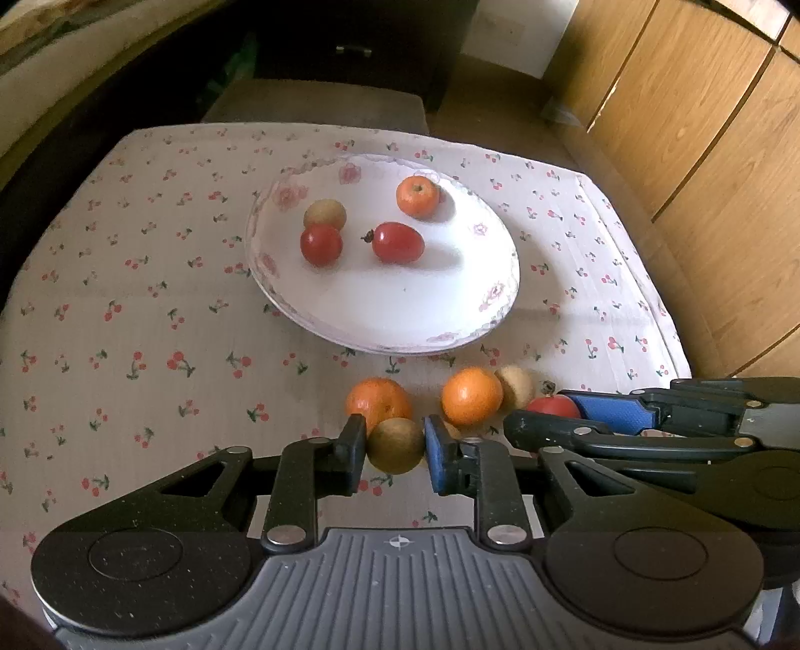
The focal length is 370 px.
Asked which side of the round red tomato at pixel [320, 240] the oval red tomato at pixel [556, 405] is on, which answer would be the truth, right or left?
right
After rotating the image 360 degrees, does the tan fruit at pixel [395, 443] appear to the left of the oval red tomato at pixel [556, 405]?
yes
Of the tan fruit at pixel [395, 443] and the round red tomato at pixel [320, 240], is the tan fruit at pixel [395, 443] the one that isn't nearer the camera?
no
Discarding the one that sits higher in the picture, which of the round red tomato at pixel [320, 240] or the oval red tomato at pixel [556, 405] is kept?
the oval red tomato
